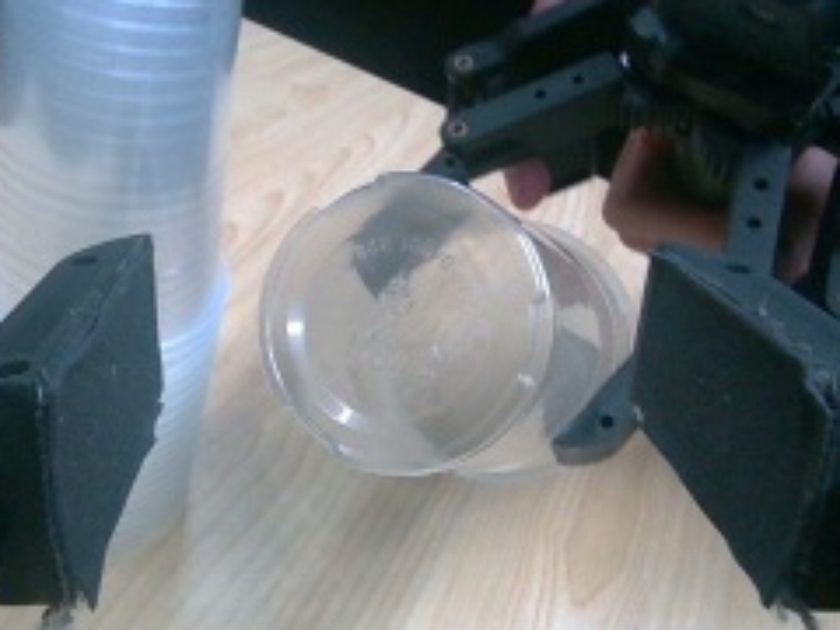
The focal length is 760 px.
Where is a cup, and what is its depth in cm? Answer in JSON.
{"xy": [446, 309], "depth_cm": 12.5}
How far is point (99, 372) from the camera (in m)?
0.080
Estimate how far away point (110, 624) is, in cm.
22.3
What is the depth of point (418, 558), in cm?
26.6
